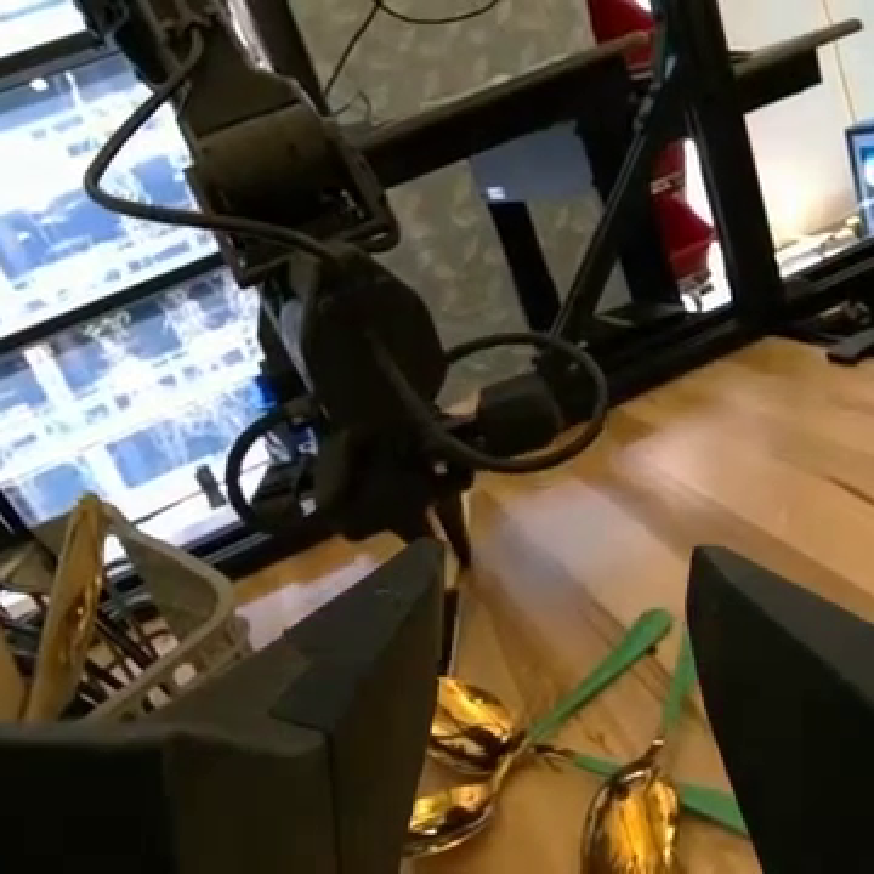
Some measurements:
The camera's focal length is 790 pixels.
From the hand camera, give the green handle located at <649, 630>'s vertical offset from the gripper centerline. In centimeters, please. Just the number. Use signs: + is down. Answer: 15.7
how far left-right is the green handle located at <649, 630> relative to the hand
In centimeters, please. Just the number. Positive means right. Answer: 6.2
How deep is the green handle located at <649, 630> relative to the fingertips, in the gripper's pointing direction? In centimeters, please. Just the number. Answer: 22.8
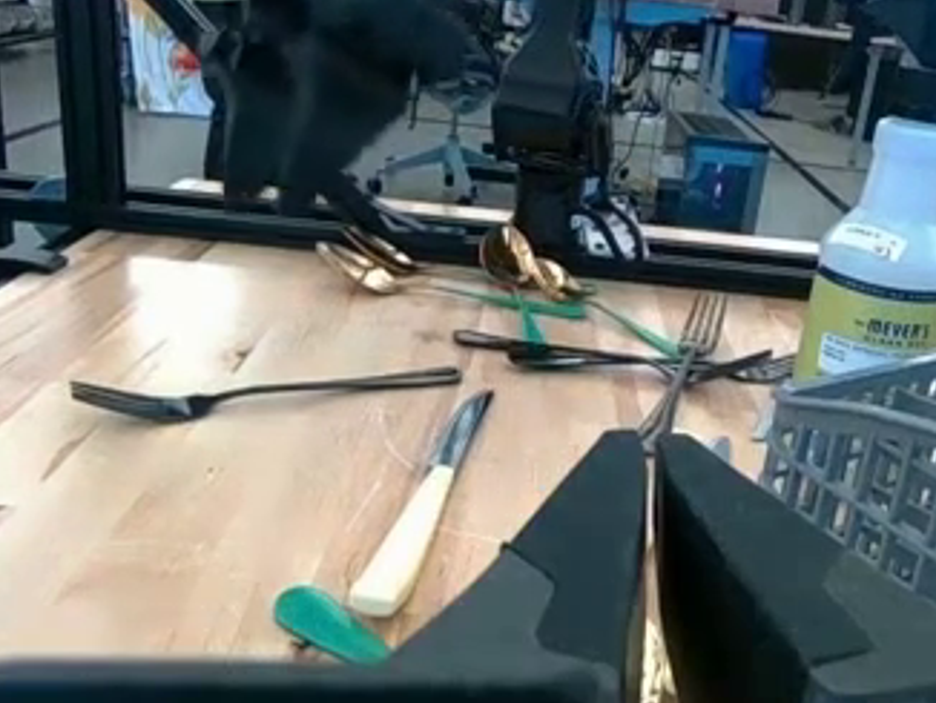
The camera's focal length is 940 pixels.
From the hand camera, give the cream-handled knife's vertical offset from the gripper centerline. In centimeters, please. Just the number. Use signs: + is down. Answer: 16.4
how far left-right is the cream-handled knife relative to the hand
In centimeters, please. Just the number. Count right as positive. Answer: -8.0
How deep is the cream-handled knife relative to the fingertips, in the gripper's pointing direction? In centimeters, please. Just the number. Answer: 20.1
